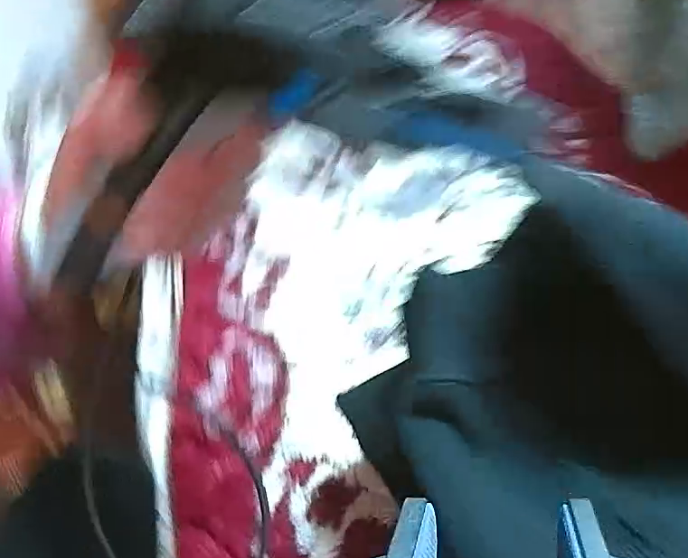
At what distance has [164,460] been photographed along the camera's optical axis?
1.052ft

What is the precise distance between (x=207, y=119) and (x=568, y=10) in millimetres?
608

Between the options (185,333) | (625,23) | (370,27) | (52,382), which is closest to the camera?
(370,27)

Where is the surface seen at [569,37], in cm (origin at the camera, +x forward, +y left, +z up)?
(62.6, -26.3, 32.1)

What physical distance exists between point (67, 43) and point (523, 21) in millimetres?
1681

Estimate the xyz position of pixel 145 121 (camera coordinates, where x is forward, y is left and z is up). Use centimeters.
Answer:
(22.4, 8.8, 6.9)

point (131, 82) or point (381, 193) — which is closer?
point (131, 82)

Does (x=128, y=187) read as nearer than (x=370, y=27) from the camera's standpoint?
No

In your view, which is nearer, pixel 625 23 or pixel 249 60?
pixel 249 60

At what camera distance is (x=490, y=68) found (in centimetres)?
61.3

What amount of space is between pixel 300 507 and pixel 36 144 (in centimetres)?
203.0

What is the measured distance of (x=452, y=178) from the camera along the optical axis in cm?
54.3

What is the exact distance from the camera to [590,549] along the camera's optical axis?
0.084 m

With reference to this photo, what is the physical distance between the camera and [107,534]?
0.847ft

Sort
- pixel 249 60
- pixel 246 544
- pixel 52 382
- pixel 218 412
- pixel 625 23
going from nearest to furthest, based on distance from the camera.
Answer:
pixel 249 60
pixel 246 544
pixel 218 412
pixel 625 23
pixel 52 382

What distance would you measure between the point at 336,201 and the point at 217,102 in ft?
1.111

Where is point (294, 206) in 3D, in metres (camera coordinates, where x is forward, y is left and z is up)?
(0.571, 0.053, 0.075)

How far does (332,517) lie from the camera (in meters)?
0.235

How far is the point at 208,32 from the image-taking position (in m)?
0.190

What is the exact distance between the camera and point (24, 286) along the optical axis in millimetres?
246

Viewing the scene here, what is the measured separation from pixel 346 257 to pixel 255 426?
0.173 metres

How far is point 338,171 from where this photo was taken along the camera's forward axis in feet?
1.905

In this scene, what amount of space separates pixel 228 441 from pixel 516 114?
225mm
